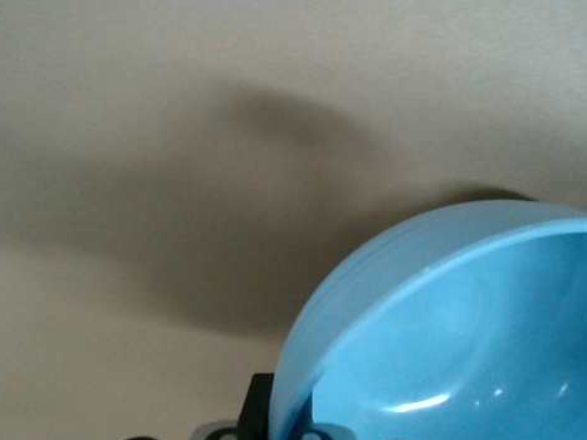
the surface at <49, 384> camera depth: 28 cm
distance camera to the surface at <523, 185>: 25 cm
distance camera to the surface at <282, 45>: 21 cm
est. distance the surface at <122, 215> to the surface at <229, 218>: 5 cm
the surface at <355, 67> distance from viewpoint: 22 cm
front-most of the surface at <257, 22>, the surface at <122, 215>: the surface at <257, 22>
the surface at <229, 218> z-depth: 24 cm
